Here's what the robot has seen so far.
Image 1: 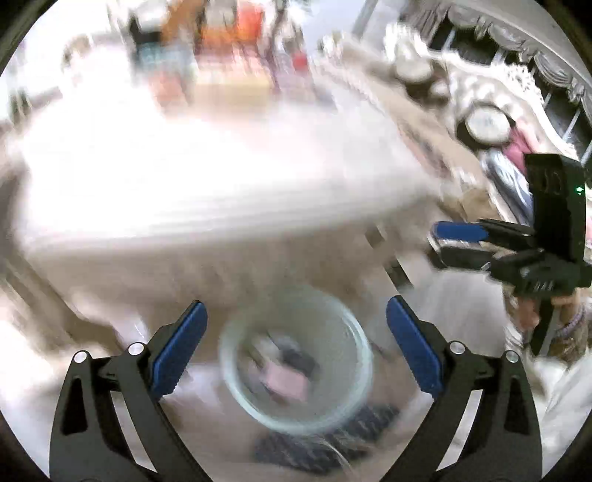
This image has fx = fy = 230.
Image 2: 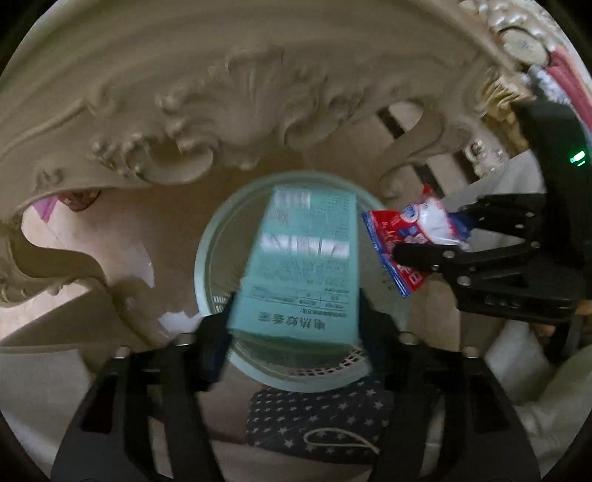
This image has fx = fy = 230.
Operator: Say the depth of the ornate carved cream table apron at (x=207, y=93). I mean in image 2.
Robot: 11.0 cm
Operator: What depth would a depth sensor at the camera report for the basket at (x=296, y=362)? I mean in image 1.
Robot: 37.8 cm
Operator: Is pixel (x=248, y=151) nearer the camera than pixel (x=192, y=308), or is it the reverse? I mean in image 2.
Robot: pixel (x=248, y=151)
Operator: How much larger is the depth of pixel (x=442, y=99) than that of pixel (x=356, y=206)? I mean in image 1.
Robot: 82.4 cm
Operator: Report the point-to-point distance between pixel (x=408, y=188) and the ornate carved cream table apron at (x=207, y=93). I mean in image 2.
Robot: 58.6 cm
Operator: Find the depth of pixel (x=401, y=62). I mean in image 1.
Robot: 110.3 cm
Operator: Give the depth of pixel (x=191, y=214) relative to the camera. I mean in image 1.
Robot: 12.7 cm
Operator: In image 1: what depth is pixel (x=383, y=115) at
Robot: 42.5 cm
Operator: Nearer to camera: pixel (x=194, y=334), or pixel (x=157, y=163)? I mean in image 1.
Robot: pixel (x=194, y=334)
